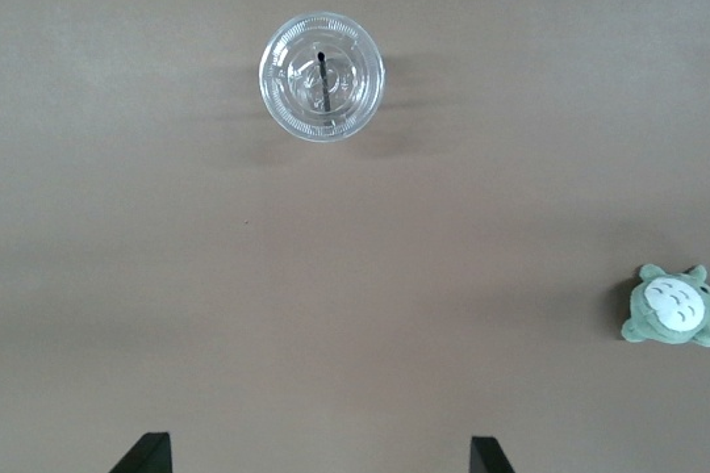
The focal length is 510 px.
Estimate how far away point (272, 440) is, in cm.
65.3
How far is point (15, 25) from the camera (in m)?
0.524
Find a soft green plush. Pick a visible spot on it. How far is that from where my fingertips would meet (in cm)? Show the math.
Where the fingertips would meet: pixel (326, 448), depth ≈ 16.4 cm
Soft green plush: pixel (676, 308), depth ≈ 53.3 cm
Forward = object depth - fingertip depth = 53.3 - 16.4 = 36.9 cm
Right of the fingertips ≈ 34.6 cm
Down from the fingertips ≈ -1.3 cm
Total distance = √(forward² + right² + down²) = √(36.9² + 34.6² + (-1.3)²) = 50.6 cm
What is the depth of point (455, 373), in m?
0.626
